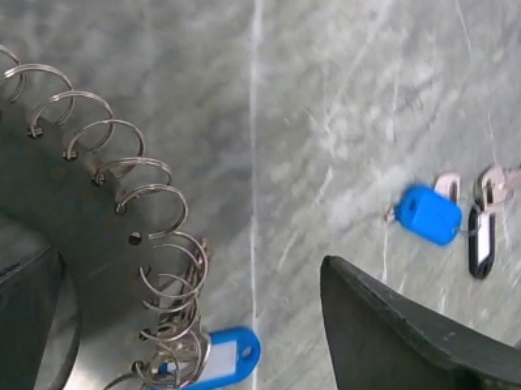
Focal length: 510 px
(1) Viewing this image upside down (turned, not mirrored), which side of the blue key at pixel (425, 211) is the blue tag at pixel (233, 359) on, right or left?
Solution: right
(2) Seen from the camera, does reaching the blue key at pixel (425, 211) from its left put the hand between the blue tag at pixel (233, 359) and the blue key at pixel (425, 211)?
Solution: yes
